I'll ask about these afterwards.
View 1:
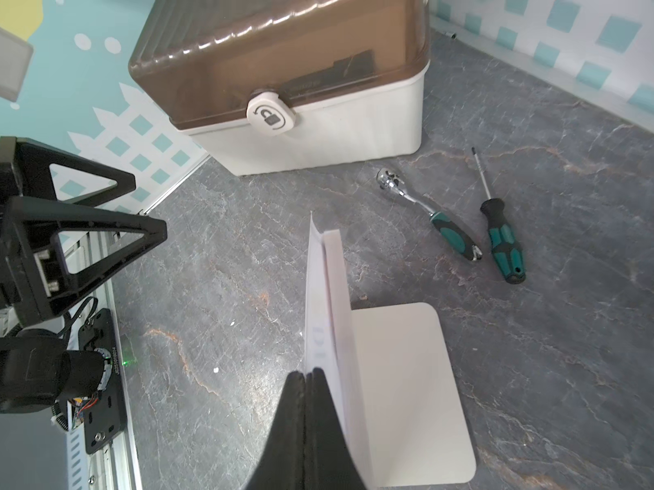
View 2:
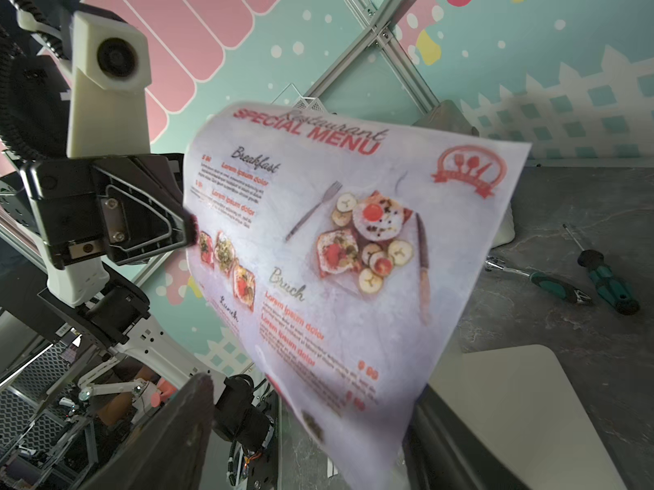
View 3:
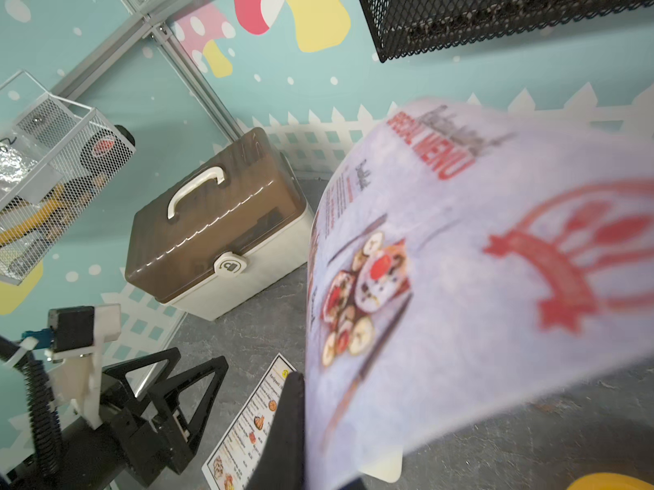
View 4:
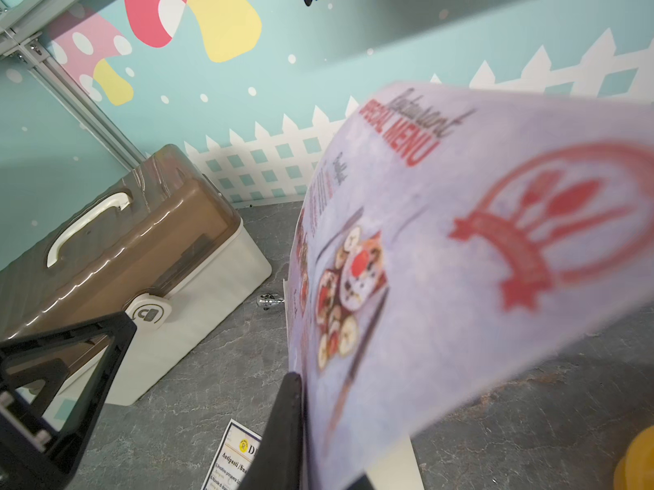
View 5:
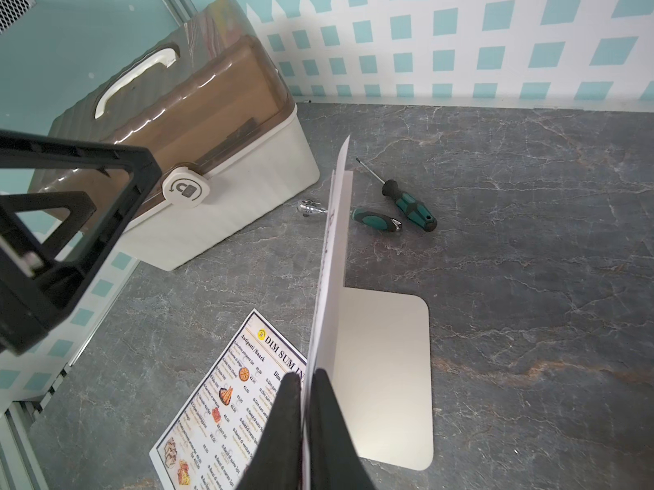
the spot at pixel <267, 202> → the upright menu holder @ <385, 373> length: 11.0 inches
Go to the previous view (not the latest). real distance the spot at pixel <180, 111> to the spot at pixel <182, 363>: 17.1 inches
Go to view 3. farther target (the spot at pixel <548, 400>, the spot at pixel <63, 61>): The spot at pixel <63, 61>
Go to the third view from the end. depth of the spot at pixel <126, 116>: 20.9 inches
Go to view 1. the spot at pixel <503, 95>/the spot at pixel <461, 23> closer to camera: The spot at pixel <503, 95>
